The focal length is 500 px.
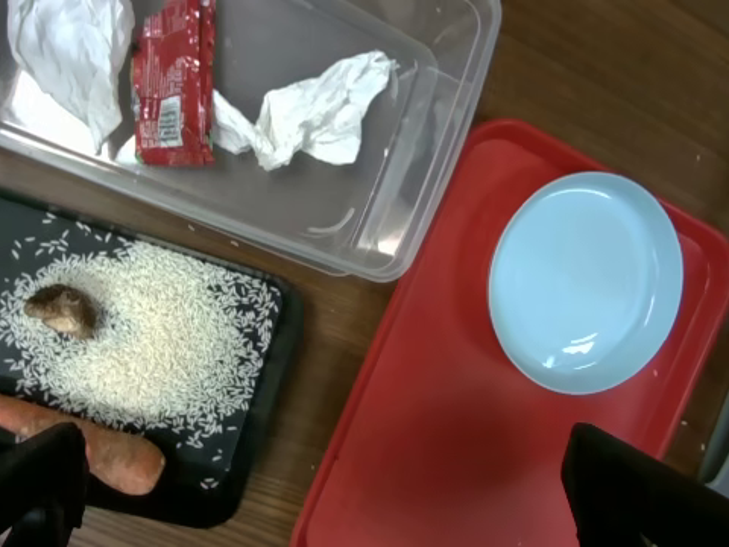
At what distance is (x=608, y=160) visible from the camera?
0.436 metres

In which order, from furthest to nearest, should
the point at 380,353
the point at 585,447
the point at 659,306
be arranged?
the point at 659,306 → the point at 380,353 → the point at 585,447

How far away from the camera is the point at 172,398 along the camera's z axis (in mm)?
355

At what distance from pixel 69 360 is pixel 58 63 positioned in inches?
7.97

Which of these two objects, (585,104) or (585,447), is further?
(585,104)

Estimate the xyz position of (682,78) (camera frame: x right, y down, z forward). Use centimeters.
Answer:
(27.7, -17.1, 44.9)

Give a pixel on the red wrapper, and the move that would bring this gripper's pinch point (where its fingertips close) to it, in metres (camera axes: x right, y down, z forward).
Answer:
(172, 82), offset (-0.120, -0.161, 0.223)

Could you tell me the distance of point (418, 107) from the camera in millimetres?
384

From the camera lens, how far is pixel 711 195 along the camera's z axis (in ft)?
1.533

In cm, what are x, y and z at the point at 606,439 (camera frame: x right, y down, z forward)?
(4.1, 2.8, 8.7)

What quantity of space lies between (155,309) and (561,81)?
37.1 cm

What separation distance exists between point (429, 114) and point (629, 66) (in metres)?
0.191

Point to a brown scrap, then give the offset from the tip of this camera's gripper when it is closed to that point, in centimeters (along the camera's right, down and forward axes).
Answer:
(63,309), offset (-18.8, -1.1, 21.0)

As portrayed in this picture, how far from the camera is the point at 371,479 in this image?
40.4 cm

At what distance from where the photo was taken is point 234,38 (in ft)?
1.141

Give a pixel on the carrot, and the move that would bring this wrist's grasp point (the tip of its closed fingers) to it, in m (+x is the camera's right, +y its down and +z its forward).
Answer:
[132,459], offset (-0.150, 0.092, 0.227)

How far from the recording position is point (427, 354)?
16.02 inches

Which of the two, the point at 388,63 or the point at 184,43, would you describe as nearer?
the point at 184,43

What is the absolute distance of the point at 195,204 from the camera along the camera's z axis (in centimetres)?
34.9

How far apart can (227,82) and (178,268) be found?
13.8 cm
